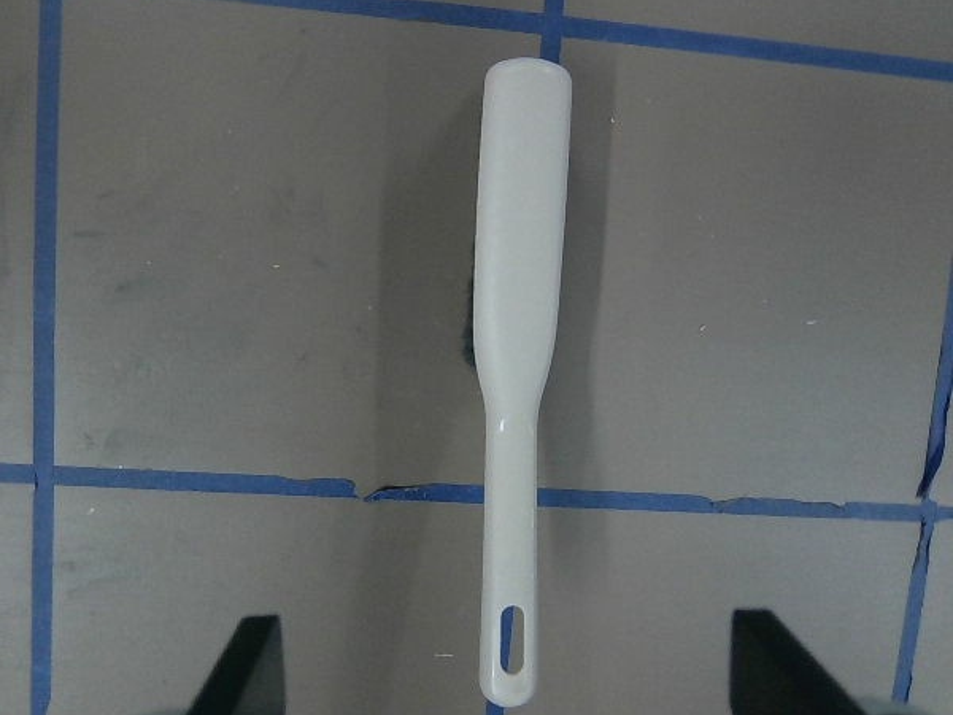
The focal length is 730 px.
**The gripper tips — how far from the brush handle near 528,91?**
23.3 centimeters

